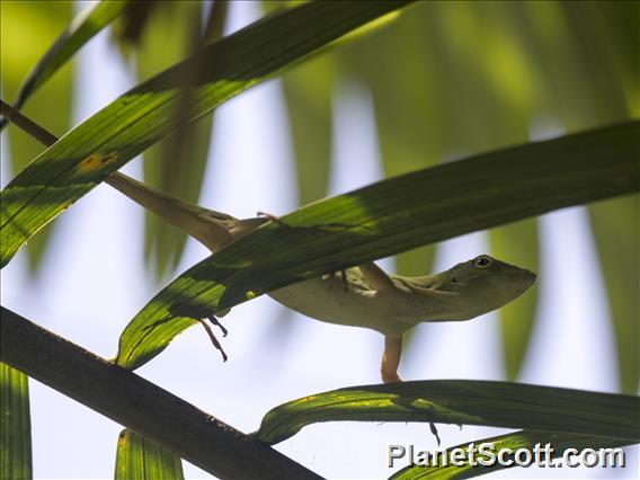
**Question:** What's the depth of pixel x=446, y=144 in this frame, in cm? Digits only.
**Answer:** 36.8

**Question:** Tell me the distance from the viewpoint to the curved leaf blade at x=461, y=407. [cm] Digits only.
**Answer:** 24.9

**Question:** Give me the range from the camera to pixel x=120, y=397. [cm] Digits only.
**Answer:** 25.1

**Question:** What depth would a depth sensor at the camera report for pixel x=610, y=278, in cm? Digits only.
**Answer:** 34.1

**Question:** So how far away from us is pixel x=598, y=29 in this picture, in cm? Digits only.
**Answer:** 31.1

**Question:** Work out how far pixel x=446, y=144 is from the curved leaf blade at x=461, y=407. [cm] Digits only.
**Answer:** 13.4

